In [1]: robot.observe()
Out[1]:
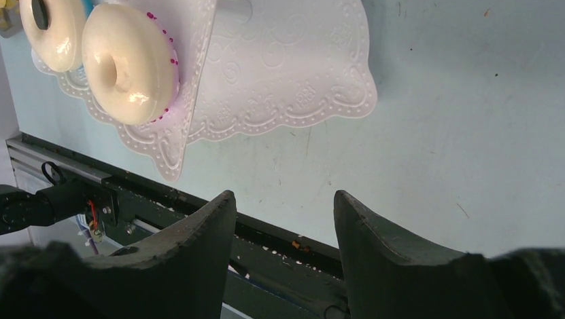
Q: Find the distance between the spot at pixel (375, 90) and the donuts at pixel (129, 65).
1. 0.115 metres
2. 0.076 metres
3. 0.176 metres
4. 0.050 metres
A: 3. 0.176 metres
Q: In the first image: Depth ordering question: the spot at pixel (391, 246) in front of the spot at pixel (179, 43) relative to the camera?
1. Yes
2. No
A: 1. Yes
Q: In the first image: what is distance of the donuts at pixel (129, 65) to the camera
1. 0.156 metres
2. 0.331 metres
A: 1. 0.156 metres
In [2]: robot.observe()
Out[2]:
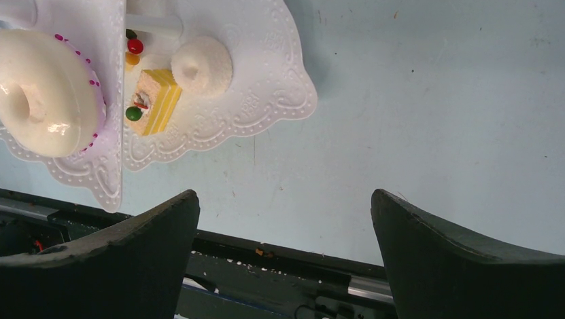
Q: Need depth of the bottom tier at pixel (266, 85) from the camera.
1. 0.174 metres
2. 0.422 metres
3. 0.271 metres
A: 3. 0.271 metres
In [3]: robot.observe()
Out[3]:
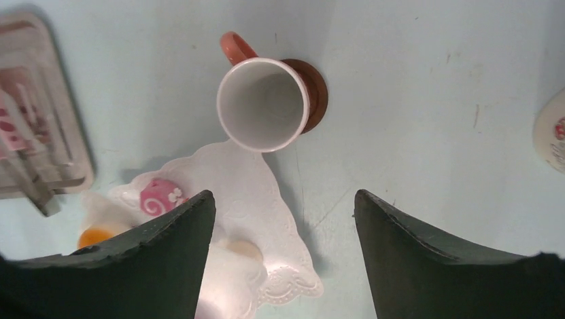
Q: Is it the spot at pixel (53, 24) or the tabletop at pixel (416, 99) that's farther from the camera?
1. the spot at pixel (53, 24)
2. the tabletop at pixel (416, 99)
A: 1. the spot at pixel (53, 24)
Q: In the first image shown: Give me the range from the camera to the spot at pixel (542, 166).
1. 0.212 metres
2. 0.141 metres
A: 1. 0.212 metres
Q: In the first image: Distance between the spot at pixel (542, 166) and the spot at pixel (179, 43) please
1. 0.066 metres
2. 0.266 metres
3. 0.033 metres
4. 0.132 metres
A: 2. 0.266 metres
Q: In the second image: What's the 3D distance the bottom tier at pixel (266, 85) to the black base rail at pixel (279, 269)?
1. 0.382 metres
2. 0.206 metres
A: 2. 0.206 metres
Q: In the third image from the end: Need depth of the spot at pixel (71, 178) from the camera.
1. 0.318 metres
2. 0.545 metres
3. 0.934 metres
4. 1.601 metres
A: 2. 0.545 metres
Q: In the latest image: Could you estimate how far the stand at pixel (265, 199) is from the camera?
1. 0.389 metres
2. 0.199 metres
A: 1. 0.389 metres
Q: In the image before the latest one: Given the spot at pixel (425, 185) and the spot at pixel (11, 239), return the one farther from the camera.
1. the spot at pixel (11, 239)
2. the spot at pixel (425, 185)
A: 1. the spot at pixel (11, 239)
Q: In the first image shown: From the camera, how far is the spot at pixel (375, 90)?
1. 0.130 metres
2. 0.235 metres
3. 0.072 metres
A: 2. 0.235 metres
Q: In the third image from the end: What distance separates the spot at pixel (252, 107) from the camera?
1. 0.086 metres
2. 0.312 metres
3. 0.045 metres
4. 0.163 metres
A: 2. 0.312 metres
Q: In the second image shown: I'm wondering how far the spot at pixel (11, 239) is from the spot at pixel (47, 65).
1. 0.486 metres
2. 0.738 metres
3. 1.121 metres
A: 1. 0.486 metres
